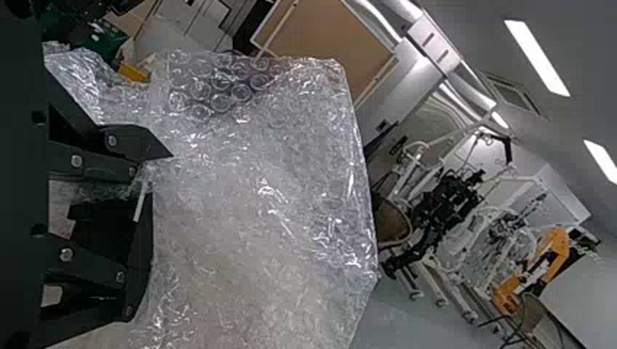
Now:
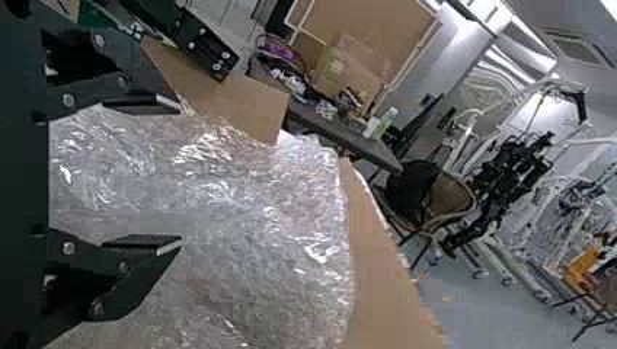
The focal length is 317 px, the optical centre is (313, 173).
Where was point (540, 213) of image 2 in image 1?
[475, 238]
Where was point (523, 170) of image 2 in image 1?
[458, 202]
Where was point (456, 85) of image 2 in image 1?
[410, 113]
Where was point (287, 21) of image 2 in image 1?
[253, 40]
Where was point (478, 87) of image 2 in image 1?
[430, 117]
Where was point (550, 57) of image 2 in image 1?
[491, 99]
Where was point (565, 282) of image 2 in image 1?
[492, 303]
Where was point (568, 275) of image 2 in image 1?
[495, 297]
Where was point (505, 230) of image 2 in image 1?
[445, 253]
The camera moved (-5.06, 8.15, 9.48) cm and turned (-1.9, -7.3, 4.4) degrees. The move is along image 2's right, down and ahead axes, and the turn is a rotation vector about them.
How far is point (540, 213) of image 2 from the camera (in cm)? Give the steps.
In image 1: (475, 238)
Lens distortion: small
Corrected for the turn = (475, 238) rotated by (1.9, 7.3, -4.4) degrees = (533, 217)
Disparity in x = 533 - 540 = -7 px, too small to triangulate
Estimated depth ≈ 407.8 cm
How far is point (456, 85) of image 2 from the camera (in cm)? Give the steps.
In image 1: (410, 113)
Lens distortion: small
Corrected for the turn = (410, 113) rotated by (1.9, 7.3, -4.4) degrees = (451, 90)
Disparity in x = 451 - 456 = -5 px, too small to triangulate
Estimated depth ≈ 435.8 cm
